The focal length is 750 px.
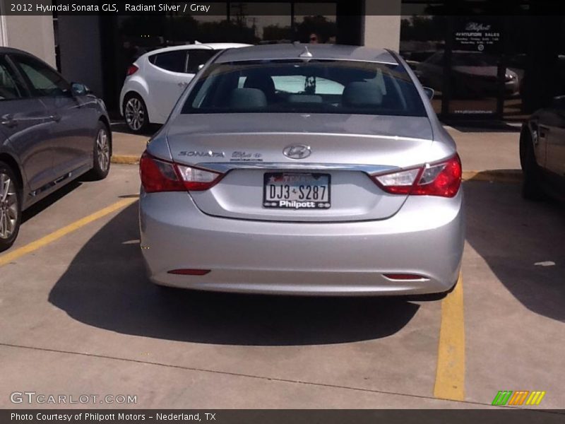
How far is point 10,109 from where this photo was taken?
6.17 m

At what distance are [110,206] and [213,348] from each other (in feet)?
11.6

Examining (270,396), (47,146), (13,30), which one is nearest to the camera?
(270,396)

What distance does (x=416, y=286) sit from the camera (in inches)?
162

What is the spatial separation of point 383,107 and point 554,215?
11.0ft

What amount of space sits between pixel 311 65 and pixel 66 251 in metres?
2.50

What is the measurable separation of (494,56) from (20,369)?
11552 millimetres

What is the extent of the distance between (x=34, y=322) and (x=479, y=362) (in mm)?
2649

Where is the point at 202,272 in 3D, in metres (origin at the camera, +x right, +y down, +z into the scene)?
(-0.44, 0.33, 4.13)

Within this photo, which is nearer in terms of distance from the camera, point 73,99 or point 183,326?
point 183,326

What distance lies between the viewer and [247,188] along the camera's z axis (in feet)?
13.3

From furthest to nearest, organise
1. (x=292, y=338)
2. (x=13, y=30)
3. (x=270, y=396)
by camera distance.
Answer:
(x=13, y=30) → (x=292, y=338) → (x=270, y=396)

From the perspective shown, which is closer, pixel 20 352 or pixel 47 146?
pixel 20 352

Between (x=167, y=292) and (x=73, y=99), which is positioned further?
(x=73, y=99)

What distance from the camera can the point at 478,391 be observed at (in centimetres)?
383

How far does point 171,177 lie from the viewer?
13.6ft

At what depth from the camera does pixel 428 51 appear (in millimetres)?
13578

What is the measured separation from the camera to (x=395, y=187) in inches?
158

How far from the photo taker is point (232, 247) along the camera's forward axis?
13.2 feet

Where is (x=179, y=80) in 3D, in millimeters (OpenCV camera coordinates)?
(-1633, -2082, 11992)

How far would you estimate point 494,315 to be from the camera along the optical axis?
4824 mm

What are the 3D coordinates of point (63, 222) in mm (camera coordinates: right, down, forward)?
(-1999, 100, 6902)

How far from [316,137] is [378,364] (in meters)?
1.28
